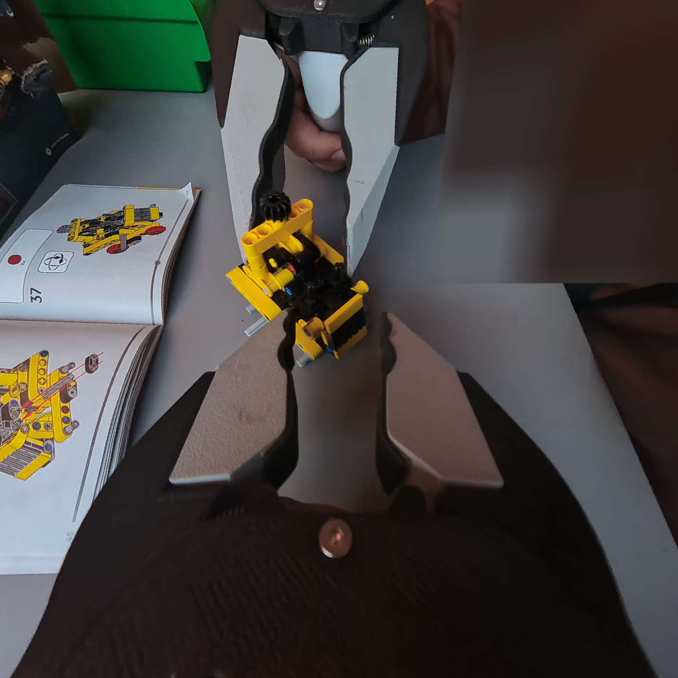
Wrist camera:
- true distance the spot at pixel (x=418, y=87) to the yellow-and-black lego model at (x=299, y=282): 10.4 cm.
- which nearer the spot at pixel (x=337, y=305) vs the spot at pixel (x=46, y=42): The spot at pixel (x=337, y=305).
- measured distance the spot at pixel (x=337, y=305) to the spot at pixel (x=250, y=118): 9.8 cm.
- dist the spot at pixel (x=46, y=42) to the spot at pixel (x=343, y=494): 38.7 cm.
